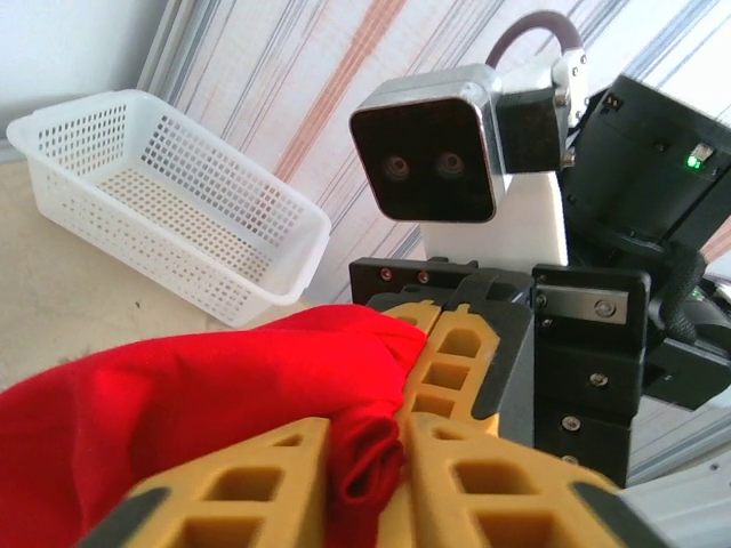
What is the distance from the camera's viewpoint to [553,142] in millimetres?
123

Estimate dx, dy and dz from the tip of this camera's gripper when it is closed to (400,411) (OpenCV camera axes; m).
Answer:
(0.008, -0.002, 0.008)

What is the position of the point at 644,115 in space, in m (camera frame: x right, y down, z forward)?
(0.109, -0.059, 0.168)

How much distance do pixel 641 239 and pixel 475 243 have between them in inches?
2.96

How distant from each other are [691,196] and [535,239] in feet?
0.25

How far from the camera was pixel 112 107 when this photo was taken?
0.59 metres

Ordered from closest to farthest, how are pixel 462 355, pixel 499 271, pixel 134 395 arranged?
pixel 134 395
pixel 462 355
pixel 499 271

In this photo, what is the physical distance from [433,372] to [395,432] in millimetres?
32

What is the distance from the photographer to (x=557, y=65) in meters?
0.13

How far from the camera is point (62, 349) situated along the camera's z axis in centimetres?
42.8

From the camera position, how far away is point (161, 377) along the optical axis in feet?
0.30

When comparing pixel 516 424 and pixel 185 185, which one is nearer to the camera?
pixel 516 424

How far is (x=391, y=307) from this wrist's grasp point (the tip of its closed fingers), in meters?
0.06

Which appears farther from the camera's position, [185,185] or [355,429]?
[185,185]

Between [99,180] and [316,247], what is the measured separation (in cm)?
31.3

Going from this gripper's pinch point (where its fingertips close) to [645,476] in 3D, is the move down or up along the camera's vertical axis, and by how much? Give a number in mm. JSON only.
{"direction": "down", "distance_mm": 285}

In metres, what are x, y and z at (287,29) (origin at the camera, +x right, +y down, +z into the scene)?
(-0.105, -0.346, 0.632)

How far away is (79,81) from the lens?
679 millimetres

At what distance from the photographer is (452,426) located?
82mm

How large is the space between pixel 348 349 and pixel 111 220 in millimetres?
476

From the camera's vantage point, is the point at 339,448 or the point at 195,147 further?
the point at 195,147

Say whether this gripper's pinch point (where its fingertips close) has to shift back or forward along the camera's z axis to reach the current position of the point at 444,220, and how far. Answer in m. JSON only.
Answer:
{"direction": "forward", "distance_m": 0.054}

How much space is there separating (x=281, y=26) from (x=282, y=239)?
1.019 ft

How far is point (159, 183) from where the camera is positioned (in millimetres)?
685

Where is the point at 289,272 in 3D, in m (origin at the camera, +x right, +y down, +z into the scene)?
(-0.099, 0.002, 0.622)

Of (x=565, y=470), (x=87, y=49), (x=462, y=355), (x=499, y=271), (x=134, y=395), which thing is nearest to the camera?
(x=565, y=470)

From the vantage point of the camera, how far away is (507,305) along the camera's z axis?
0.418 ft
